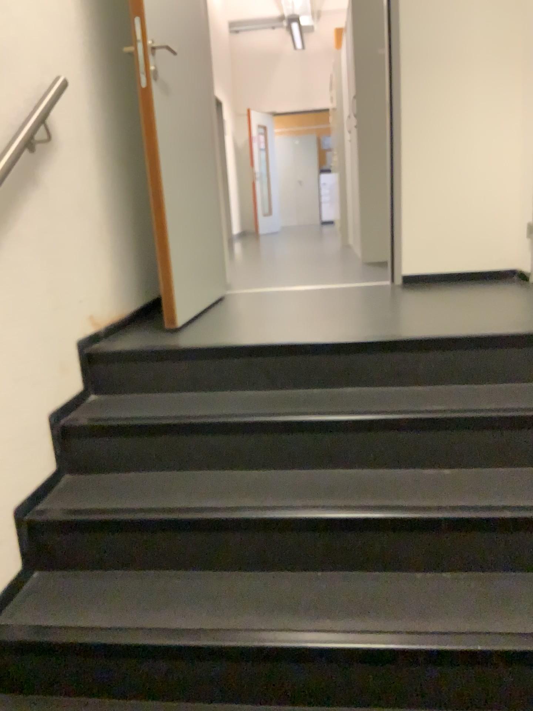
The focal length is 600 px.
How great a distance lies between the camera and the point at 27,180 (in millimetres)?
1753

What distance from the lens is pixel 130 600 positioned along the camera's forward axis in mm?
1520

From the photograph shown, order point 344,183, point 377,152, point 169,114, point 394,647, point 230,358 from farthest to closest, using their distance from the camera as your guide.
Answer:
point 344,183, point 377,152, point 169,114, point 230,358, point 394,647

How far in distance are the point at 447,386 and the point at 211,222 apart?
1.42 m

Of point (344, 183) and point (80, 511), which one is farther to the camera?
point (344, 183)

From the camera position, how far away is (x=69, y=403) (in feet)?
6.50

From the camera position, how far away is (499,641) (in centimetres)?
131

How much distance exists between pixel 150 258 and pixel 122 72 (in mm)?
816

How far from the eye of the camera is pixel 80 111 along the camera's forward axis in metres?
2.16

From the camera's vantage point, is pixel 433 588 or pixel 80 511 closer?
pixel 433 588

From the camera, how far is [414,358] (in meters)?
1.99

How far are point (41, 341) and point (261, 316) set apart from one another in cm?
100

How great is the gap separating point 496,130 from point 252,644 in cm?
262

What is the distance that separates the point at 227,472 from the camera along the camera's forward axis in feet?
5.95

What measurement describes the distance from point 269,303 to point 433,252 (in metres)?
0.91

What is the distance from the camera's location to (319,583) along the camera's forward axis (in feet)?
5.02

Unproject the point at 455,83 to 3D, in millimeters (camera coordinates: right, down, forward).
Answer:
(919, -1279, 2898)

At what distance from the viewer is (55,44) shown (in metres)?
1.96

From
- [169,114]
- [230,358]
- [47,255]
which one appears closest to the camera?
[47,255]

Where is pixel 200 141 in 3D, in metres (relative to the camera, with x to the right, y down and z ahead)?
(-0.30, -0.93, 2.71)

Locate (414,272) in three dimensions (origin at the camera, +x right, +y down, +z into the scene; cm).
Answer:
(77, -39, 312)

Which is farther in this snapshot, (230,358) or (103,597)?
(230,358)

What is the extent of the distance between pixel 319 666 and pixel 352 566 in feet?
0.92
